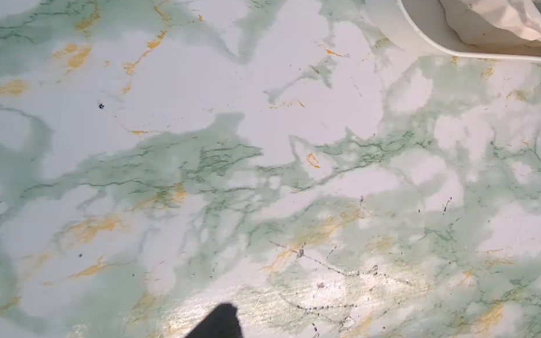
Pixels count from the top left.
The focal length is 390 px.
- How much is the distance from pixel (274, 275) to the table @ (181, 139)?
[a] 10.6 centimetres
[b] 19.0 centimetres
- a
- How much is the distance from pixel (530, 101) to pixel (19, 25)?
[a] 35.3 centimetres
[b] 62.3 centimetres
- a
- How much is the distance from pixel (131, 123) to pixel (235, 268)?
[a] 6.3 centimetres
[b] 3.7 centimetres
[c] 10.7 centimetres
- c
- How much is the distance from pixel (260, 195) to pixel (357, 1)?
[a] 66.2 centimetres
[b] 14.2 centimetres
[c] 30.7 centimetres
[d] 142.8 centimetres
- b
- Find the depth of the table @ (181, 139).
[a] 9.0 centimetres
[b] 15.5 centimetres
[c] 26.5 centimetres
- c
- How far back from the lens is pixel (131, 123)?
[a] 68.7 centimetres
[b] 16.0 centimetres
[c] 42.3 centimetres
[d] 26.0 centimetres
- d
